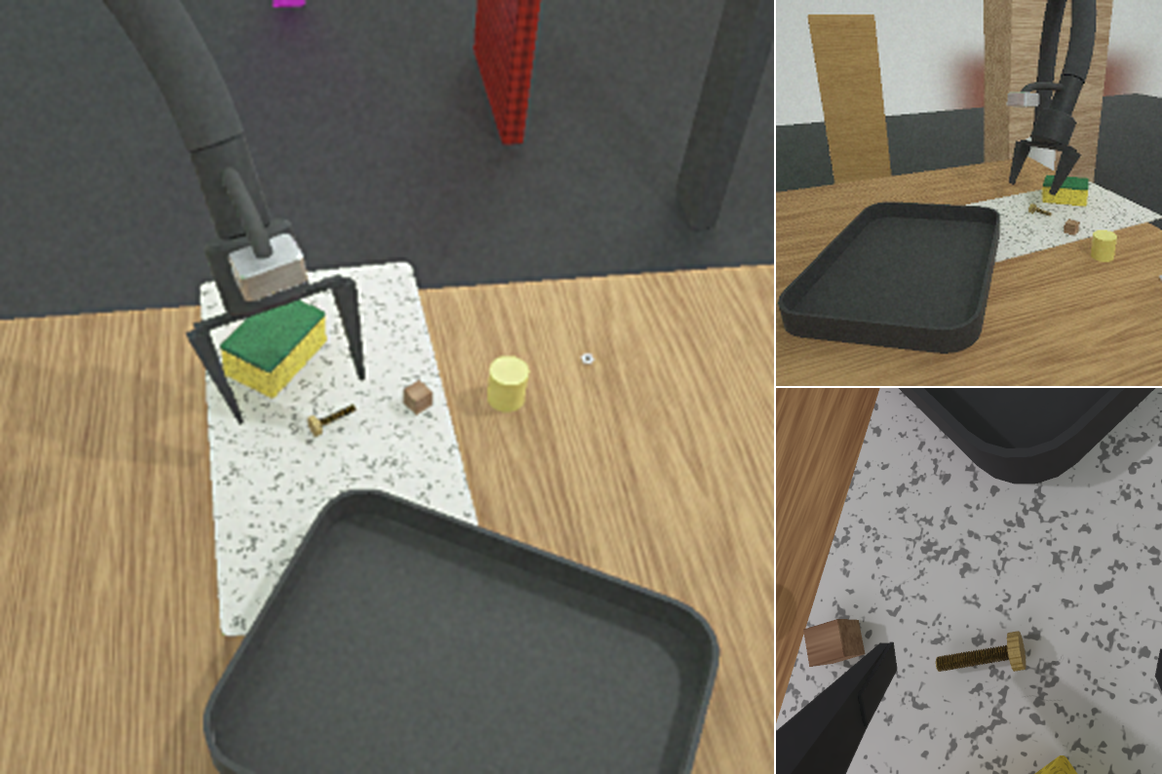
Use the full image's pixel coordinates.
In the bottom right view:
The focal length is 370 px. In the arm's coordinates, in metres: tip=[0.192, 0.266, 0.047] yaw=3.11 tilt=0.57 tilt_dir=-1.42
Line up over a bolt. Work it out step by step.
Bolt: at (988, 655)
Spot straight below the gripper: (1036, 652)
Gap right in the picture ≈ -0.022 m
Gap up in the picture ≈ -0.002 m
Picture right, in the arm's axes = (cos(yaw), sin(yaw)) = (cos(3.11), sin(3.11)) = (-1.000, 0.032)
Picture up, in the arm's axes = (-sin(yaw), cos(yaw)) = (-0.032, -1.000)
Move = gap right × picture right + gap up × picture up = -0.022 × (-1.000, 0.032) + (-0.002) × (-0.032, -1.000) = (0.022, 0.001) m
Target = tip + move = (0.192, 0.266) + (0.022, 0.001) = (0.214, 0.267) m
Length of the move = √(0.022² + 0.001²) = 0.022 m
Already lined up (within 0.02 m)? 0.022 ≥ 0.02, so no
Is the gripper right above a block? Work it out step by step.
Block: at (833, 641)
Spot straight below the gripper: (1036, 652)
Gap right in the picture ≈ -0.100 m
Gap up in the picture ≈ 0.003 m
Picture right, in the arm's axes = (cos(yaw), sin(yaw)) = (cos(3.11), sin(3.11)) = (-1.000, 0.032)
Picture up, in the arm's axes = (-sin(yaw), cos(yaw)) = (-0.032, -1.000)
Move = gap right × picture right + gap up × picture up = -0.100 × (-1.000, 0.032) + 0.003 × (-0.032, -1.000) = (0.100, -0.006) m
Target = tip + move = (0.192, 0.266) + (0.100, -0.006) = (0.292, 0.260) m
Length of the move = √(0.100² + (-0.006)²) = 0.100 m
Lined up (within 0.02 m)? 0.100 ≥ 0.02, so no
